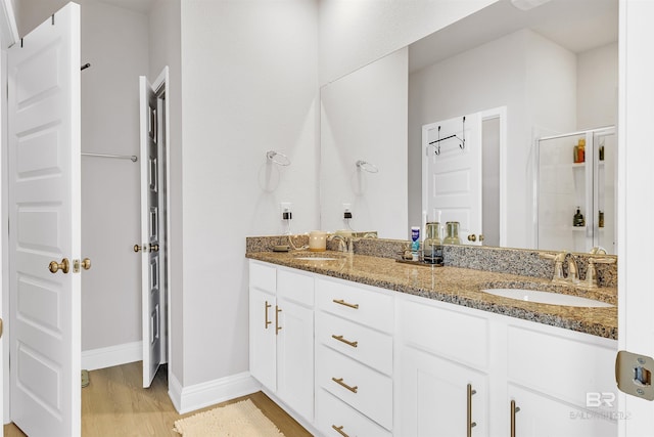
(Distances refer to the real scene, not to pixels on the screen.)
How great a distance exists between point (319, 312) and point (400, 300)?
0.54 meters

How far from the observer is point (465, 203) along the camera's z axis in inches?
76.4

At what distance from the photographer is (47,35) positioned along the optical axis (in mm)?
1785

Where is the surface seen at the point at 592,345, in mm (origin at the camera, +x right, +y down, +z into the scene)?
(630, 301, 948)

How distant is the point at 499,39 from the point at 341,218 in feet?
4.60

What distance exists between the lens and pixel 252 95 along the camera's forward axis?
101 inches

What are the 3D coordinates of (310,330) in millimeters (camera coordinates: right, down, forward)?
(-82, 542, 1943)

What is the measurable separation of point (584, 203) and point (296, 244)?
68.0 inches

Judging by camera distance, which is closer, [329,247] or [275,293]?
[275,293]

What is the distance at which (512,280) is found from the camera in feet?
5.09

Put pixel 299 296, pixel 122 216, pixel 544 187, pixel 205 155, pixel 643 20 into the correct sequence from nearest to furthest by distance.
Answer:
1. pixel 643 20
2. pixel 544 187
3. pixel 299 296
4. pixel 205 155
5. pixel 122 216

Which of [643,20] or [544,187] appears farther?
[544,187]

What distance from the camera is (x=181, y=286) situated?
7.68 ft

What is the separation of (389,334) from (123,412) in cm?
176

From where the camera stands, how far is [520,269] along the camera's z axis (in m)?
1.67

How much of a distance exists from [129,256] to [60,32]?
5.79ft

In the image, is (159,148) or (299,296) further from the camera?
(159,148)

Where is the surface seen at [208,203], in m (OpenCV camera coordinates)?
(-0.71, -0.09, 2.39)

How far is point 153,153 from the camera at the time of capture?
9.14ft

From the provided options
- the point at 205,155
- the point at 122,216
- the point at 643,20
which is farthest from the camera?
the point at 122,216

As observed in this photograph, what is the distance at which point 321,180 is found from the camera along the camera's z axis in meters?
2.86

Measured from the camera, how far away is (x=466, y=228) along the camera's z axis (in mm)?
1925

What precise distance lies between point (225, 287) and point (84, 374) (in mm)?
1292
